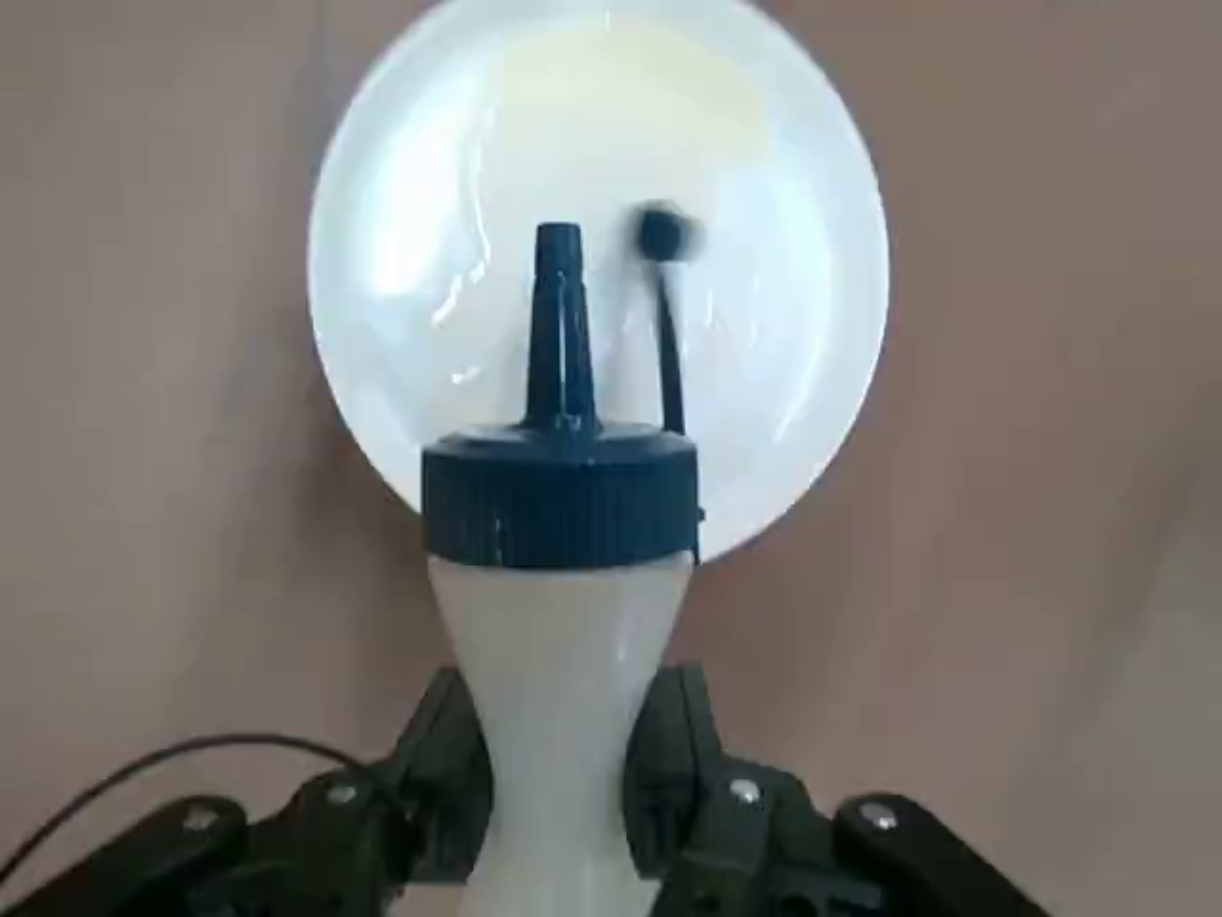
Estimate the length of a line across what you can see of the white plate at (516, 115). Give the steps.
Physical size ≈ 18.1 cm
Opposite edges: (310, 278), (886, 278)
Apparent size = 886 − 310 = 576 px
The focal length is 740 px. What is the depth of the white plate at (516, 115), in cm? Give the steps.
Depth = focal length × physical size ÷ apparent size = 740 × 18.1 ÷ 576 = 23.3 cm
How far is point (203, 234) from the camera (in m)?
0.209
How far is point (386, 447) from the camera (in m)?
0.220
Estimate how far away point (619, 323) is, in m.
0.244
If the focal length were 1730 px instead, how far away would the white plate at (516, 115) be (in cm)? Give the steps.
Depth = focal length × physical size ÷ apparent size = 1730 × 18.1 ÷ 576 = 54.4 cm
